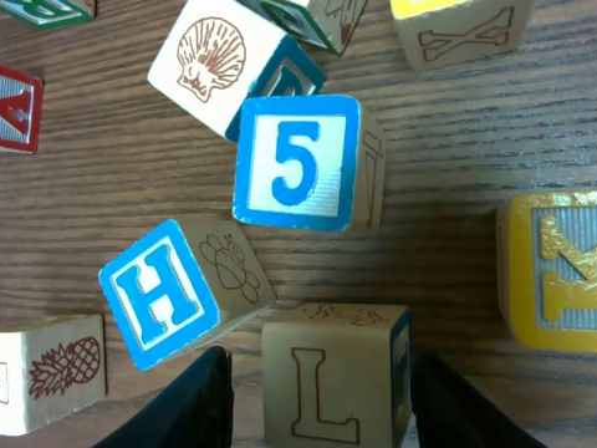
**does the pineapple cube at (24, 365) exceed 30cm in distance from the camera
(Y/N)**
N

**Q: distance between the shell cube at (214, 62) and the pineapple cube at (24, 365)? Reply in plain English.**
distance from the shell cube at (214, 62) to the pineapple cube at (24, 365) is roughly 10.4cm

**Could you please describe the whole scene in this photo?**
Several toy blocks with letters, a number and pictures on their faces are scattered across a wooden surface, seen from above. Their markings come in colours such as blue, yellow, red and green, along with plain brown outlines. Two dark gripper fingers reach in from the bottom edge, on either side of one of the blocks.

**Which is the more faraway one, the shell cube at (214, 62) or the spot at pixel (100, 325)? Reply in plain English.**
Of the shell cube at (214, 62) and the spot at pixel (100, 325), the more distant from the viewpoint is the spot at pixel (100, 325).

**Camera distance of the spot at pixel (534, 351)? Reply in plain English.**
The camera is separated from the spot at pixel (534, 351) by 9.8cm.

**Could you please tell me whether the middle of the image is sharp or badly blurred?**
Reasonably sharp

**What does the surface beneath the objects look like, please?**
Brown wood with visible grain lines

